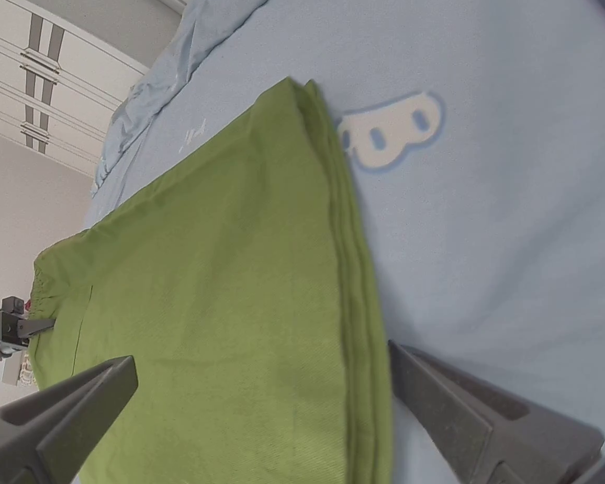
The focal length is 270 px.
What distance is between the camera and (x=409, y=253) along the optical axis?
0.089 m

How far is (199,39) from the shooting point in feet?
1.196

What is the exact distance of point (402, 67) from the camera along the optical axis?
11.2 cm

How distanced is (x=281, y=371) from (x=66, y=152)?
97.79 inches

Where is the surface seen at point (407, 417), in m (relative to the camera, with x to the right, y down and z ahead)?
(0.033, 0.052, 0.072)

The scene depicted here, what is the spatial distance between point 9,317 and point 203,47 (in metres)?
0.555

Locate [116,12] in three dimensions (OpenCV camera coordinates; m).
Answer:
(-0.829, -1.088, 0.822)

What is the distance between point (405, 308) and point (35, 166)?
2.914m

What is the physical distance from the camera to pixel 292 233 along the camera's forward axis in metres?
0.116

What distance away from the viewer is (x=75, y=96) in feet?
3.478

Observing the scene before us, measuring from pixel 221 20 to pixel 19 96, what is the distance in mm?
1815

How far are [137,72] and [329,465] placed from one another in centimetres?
146.7

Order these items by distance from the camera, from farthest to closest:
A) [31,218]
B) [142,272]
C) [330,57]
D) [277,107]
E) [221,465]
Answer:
[31,218], [142,272], [330,57], [277,107], [221,465]

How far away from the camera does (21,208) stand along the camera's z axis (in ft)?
5.271

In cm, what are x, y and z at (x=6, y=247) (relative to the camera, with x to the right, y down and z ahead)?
(-264.0, 9.5, 155.9)

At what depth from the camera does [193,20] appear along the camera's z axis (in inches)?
15.19

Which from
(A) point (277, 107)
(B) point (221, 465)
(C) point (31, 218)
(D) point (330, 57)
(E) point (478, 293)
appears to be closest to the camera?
(E) point (478, 293)

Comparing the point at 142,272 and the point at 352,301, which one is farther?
the point at 142,272

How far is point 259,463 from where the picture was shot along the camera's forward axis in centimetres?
8.4

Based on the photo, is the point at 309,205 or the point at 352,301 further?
the point at 309,205

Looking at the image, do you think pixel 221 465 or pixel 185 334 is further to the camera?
pixel 185 334

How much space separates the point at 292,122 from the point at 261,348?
0.101 metres

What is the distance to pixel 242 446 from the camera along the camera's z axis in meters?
0.092
